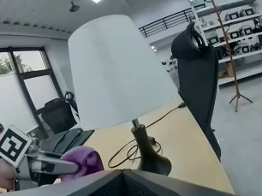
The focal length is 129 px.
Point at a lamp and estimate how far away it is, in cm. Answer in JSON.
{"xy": [117, 75], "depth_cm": 18.2}
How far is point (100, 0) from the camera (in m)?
1.966
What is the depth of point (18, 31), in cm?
196.1
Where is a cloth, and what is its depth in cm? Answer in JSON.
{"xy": [82, 163], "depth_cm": 26.9}
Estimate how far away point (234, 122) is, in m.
1.350
